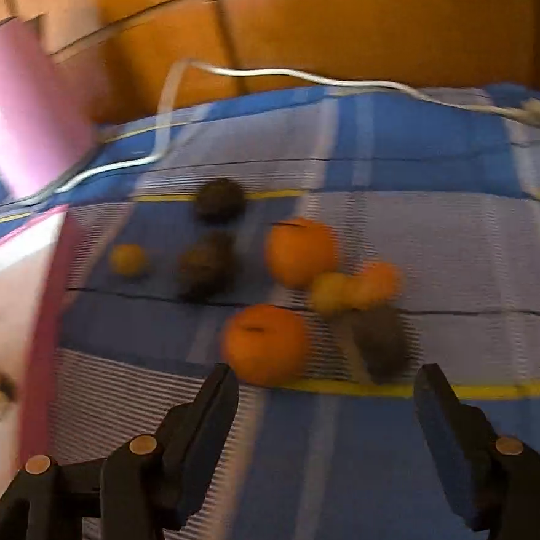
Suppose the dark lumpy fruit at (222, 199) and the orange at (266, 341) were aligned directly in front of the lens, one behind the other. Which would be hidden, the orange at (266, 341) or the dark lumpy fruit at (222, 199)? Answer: the dark lumpy fruit
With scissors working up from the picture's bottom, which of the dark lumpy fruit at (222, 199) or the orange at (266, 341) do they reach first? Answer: the orange
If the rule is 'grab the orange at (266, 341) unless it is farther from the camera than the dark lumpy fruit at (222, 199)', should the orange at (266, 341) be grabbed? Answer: yes
